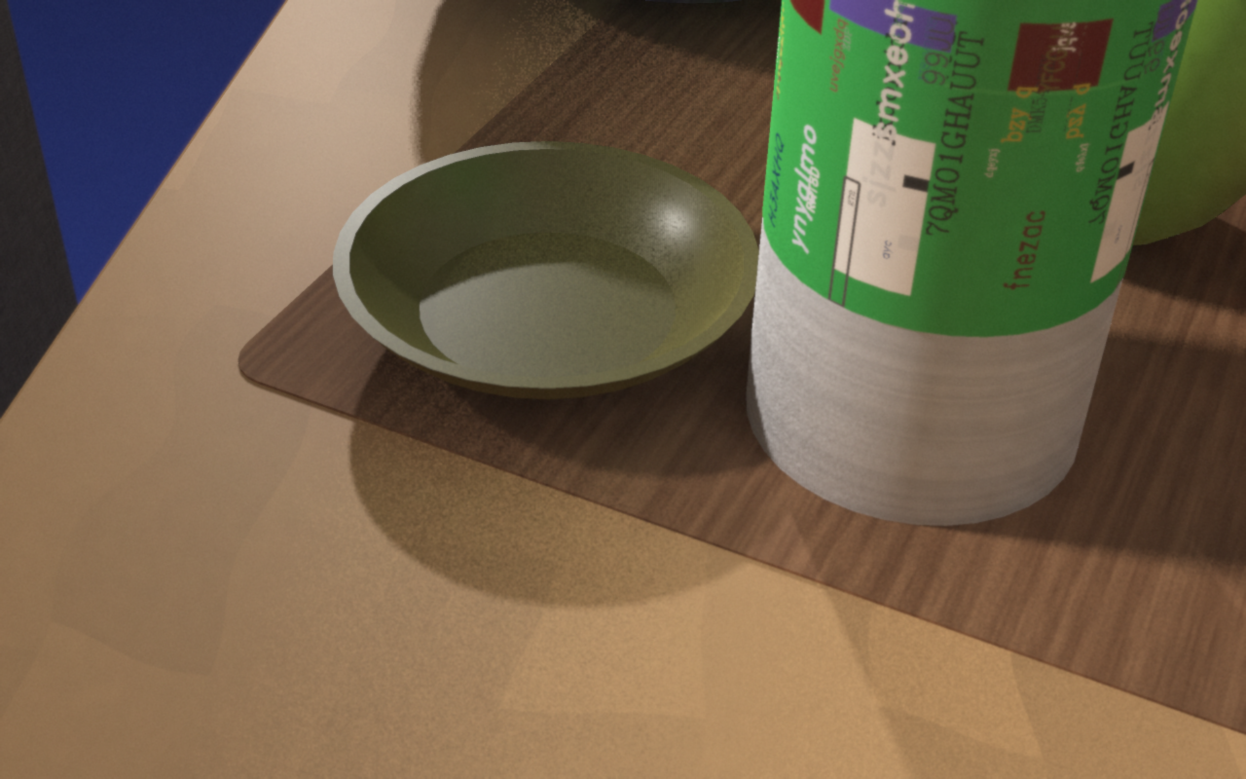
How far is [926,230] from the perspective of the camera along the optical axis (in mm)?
241

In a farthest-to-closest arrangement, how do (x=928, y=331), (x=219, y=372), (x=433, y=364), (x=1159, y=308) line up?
(x=1159, y=308) → (x=219, y=372) → (x=433, y=364) → (x=928, y=331)

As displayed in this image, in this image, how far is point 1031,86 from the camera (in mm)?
224

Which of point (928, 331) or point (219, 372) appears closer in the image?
point (928, 331)

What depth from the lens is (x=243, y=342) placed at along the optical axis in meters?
0.31

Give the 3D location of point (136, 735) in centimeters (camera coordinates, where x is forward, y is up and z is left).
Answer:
(24.0, -5.0, 7.1)

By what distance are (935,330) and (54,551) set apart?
145mm

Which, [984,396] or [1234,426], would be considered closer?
[984,396]

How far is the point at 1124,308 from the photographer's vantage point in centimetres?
32.5

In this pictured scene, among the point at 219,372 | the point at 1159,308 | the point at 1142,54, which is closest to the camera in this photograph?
the point at 1142,54

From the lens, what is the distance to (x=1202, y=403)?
0.995ft

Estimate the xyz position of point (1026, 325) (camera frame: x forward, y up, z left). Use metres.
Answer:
(0.251, 0.010, -0.061)

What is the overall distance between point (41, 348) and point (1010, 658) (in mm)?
838

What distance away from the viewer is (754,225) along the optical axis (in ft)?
1.13

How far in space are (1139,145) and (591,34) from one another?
19.5 centimetres

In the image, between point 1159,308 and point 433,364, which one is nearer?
point 433,364

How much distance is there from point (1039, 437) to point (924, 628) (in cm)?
3.8

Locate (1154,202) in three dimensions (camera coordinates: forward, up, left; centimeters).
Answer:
(31.0, 3.5, -10.0)

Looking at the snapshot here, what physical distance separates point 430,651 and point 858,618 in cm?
6.7

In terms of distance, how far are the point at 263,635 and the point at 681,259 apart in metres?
0.11

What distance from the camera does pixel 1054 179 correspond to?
234 mm

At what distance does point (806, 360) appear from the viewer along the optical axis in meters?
0.27

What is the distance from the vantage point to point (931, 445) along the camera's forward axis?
0.871ft
